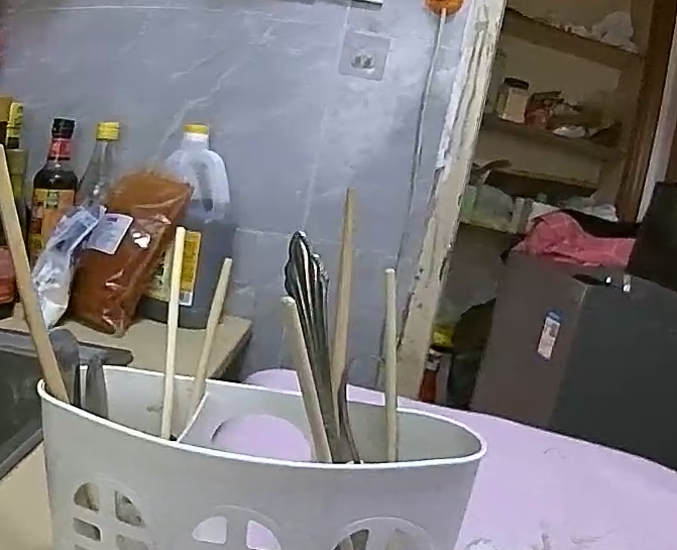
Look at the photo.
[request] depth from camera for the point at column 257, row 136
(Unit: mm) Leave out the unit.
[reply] 817
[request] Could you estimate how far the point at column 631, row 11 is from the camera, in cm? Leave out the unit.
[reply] 197.6
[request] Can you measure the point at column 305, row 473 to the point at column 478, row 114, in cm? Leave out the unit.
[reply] 71.2
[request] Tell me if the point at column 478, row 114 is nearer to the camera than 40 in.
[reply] yes
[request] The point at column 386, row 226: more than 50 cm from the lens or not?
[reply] yes
